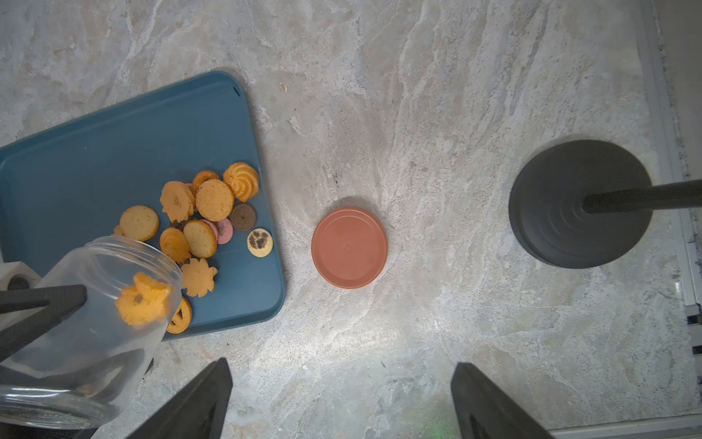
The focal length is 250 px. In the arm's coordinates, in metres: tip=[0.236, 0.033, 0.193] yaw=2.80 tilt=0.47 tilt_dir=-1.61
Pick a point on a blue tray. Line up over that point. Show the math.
Blue tray: pixel (98, 165)
Going straight down, the gripper lands at: (365, 281)
Offset right in the picture ≈ -0.339 m
Offset up in the picture ≈ 0.127 m
Picture right, in the arm's axes = (cos(yaw), sin(yaw)) = (cos(2.80), sin(2.80)) = (-0.942, 0.335)
Picture up, in the arm's axes = (-sin(yaw), cos(yaw)) = (-0.335, -0.942)
Move = offset right × picture right + offset up × picture up = -0.339 × (-0.942, 0.335) + 0.127 × (-0.335, -0.942) = (0.277, -0.233) m
New position = tip + move = (0.236, 0.033) + (0.277, -0.233) = (0.513, -0.200) m
Length of the move = √(0.277² + (-0.233)²) = 0.362 m
Lined up already (within 0.02 m)? 0.362 ≥ 0.02, so no
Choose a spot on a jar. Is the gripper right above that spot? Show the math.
Jar: pixel (71, 378)
Going straight down, the gripper lands at: (365, 281)
Offset right in the picture ≈ -0.168 m
Offset up in the picture ≈ -0.032 m
Picture right, in the arm's axes = (cos(yaw), sin(yaw)) = (cos(2.80), sin(2.80)) = (-0.942, 0.335)
Picture up, in the arm's axes = (-sin(yaw), cos(yaw)) = (-0.335, -0.942)
Move = offset right × picture right + offset up × picture up = -0.168 × (-0.942, 0.335) + (-0.032) × (-0.335, -0.942) = (0.169, -0.026) m
New position = tip + move = (0.236, 0.033) + (0.169, -0.026) = (0.405, 0.007) m
Length of the move = √(0.169² + (-0.026)²) = 0.171 m
Lined up (within 0.02 m)? 0.171 ≥ 0.02, so no
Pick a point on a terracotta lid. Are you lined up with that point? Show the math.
Terracotta lid: pixel (349, 241)
Going straight down, the gripper lands at: (365, 281)
Offset right in the picture ≈ -0.017 m
Offset up in the picture ≈ 0.040 m
Picture right, in the arm's axes = (cos(yaw), sin(yaw)) = (cos(2.80), sin(2.80)) = (-0.942, 0.335)
Picture up, in the arm's axes = (-sin(yaw), cos(yaw)) = (-0.335, -0.942)
Move = offset right × picture right + offset up × picture up = -0.017 × (-0.942, 0.335) + 0.040 × (-0.335, -0.942) = (0.003, -0.043) m
New position = tip + move = (0.236, 0.033) + (0.003, -0.043) = (0.239, -0.010) m
Length of the move = √(0.003² + (-0.043)²) = 0.043 m
Lined up (within 0.02 m)? 0.043 ≥ 0.02, so no
